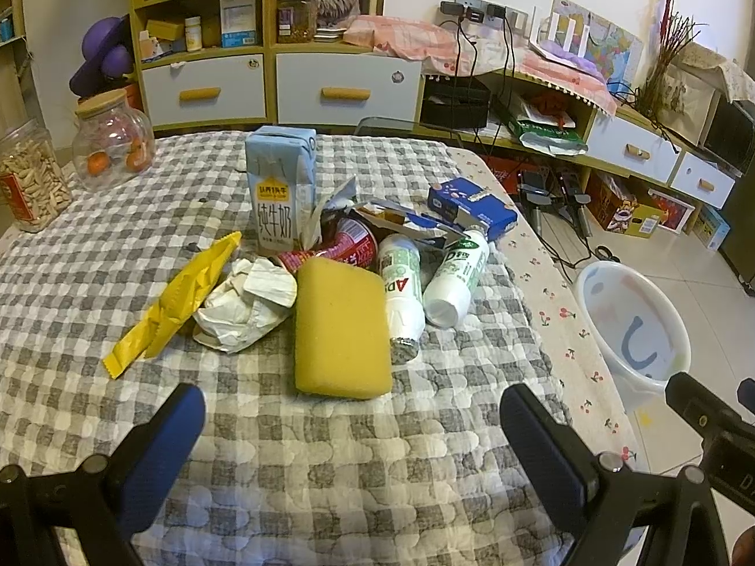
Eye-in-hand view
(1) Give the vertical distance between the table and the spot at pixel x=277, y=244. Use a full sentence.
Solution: Measured up from the table, the spot at pixel x=277, y=244 is at 0.02 metres.
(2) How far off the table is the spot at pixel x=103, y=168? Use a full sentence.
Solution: The spot at pixel x=103, y=168 is 0.03 metres above the table.
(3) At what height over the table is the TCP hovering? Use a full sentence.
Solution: To bring its tips level with the table, the hand must descend 0.10 metres.
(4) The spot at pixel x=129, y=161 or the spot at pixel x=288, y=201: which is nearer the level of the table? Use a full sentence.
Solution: The one that's lower is the spot at pixel x=129, y=161.
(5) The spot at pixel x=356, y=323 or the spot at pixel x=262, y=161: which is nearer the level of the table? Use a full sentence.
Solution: Of the spot at pixel x=356, y=323 and the spot at pixel x=262, y=161, the spot at pixel x=356, y=323 is lower.
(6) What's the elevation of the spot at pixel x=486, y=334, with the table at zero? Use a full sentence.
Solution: Measured up from the table, the spot at pixel x=486, y=334 is at 0.00 metres.
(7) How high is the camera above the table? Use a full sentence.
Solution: The lens's height over the table is 0.22 metres.
